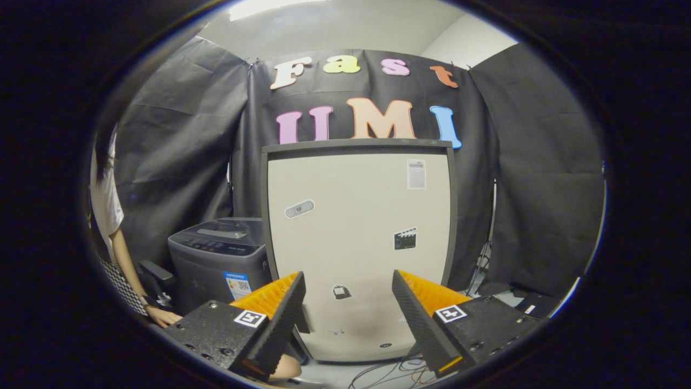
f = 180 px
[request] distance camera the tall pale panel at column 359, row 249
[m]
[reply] Roughly 0.311 meters
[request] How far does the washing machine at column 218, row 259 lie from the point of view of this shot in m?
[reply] Roughly 0.324 meters
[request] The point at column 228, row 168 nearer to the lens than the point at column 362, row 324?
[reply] No
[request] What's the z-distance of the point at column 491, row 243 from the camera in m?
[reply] Roughly 0.805 meters
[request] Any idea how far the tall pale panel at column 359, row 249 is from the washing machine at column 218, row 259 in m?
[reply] Roughly 0.345 meters
